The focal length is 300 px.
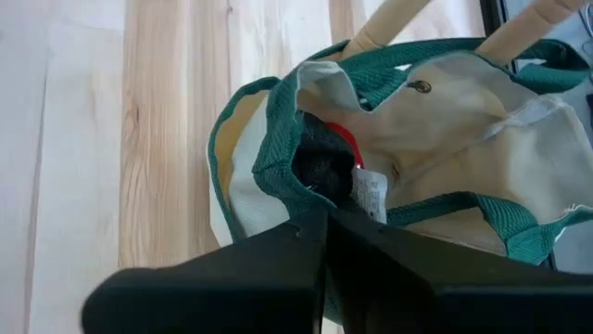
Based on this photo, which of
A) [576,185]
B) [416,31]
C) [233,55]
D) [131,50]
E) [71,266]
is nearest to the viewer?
[576,185]

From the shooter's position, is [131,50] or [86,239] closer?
[86,239]

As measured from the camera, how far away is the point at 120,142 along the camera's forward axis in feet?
0.67

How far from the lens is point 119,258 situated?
193mm

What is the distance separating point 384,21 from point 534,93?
0.09 m

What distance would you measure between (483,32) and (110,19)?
0.41 metres

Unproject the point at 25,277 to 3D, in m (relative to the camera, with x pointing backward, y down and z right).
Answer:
(-0.174, 0.064, -0.158)

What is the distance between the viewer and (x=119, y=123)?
207mm

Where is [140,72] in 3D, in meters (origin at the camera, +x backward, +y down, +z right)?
(-0.217, -0.069, -0.114)

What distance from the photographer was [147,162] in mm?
210

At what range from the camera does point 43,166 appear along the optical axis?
18.6 cm

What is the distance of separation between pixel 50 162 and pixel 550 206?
29.7cm

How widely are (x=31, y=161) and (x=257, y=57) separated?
17.3 cm

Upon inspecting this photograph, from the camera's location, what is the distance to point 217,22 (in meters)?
0.25

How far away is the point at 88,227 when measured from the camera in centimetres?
19.0

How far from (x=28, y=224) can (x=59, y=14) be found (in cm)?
14.1

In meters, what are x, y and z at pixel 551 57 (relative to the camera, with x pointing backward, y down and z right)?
(-0.155, -0.057, 0.132)

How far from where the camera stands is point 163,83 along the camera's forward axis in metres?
0.22

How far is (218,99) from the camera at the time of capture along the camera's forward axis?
0.24 metres

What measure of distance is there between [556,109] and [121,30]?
0.28m

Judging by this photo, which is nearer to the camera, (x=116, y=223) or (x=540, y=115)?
(x=540, y=115)

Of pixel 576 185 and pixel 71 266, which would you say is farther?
pixel 71 266

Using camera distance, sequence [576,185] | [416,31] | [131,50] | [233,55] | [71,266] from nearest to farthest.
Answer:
[576,185] < [71,266] < [131,50] < [233,55] < [416,31]
